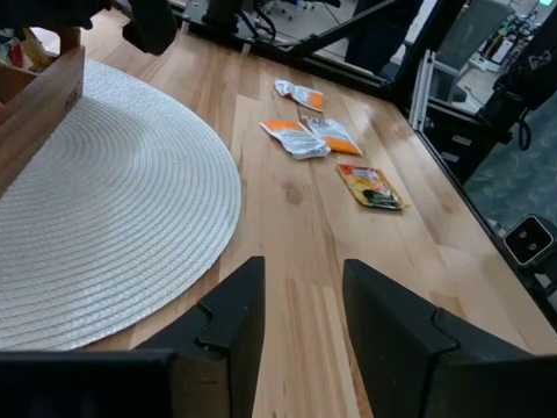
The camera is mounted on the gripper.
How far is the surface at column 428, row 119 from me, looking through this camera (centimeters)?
79.9
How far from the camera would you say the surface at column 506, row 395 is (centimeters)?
4.4
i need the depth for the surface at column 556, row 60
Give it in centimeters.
72.2
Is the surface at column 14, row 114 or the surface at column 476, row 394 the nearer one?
surface at column 476, row 394
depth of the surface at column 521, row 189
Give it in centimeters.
269.6
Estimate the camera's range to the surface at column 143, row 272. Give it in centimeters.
23.6
